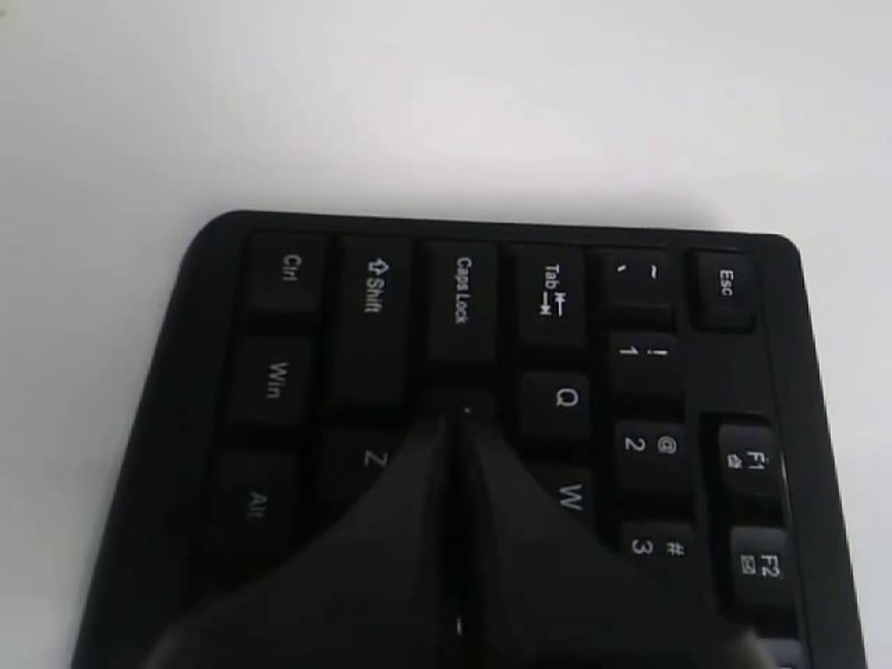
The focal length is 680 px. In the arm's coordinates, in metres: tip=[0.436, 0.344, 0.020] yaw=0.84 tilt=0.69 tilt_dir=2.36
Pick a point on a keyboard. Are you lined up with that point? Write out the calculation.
Keyboard: pixel (378, 279)
Spot straight below the gripper: (442, 507)
Offset right in the image: about -0.015 m
Offset up in the image: about 0.045 m
Image right, in the arm's axes = (cos(yaw), sin(yaw)) = (cos(0.84), sin(0.84)) = (0.667, 0.745)
Image up, in the arm's axes = (-sin(yaw), cos(yaw)) = (-0.745, 0.667)
Move = offset right * image right + offset up * image up = -0.015 * (0.667, 0.745) + 0.045 * (-0.745, 0.667) = (-0.044, 0.019) m
Goal = tip + move = (0.436, 0.344) + (-0.044, 0.019) = (0.392, 0.363) m
Distance to move = sqrt((-0.044)^2 + 0.019^2) = 0.048 m
Lined up (within 0.02 m)? 0.048 >= 0.02, so no
